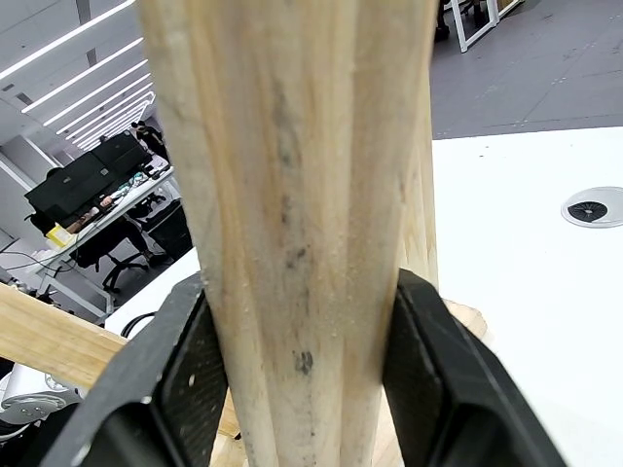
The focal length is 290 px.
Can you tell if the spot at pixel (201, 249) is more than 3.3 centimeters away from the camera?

Yes.

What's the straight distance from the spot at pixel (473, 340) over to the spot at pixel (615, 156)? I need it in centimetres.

40.5 centimeters.

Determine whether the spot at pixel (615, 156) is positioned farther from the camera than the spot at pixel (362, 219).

Yes.

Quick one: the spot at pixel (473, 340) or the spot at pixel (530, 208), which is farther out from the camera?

The spot at pixel (530, 208).

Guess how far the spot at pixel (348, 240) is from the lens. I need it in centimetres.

6.1 centimeters.

